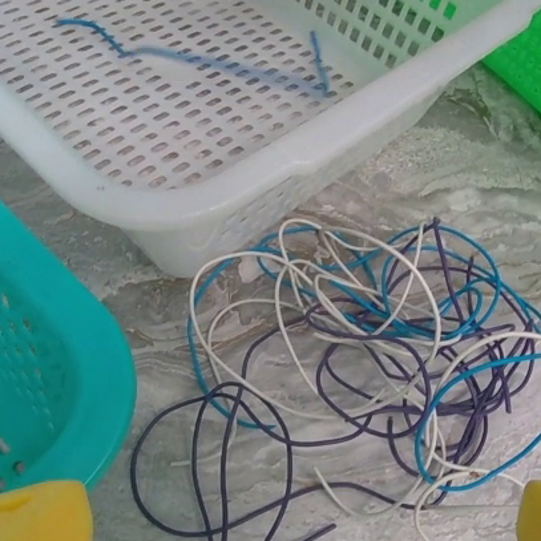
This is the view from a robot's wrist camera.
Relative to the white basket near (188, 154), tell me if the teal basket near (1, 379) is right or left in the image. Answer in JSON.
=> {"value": "left"}
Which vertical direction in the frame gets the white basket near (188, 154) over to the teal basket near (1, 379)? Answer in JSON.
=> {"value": "down"}
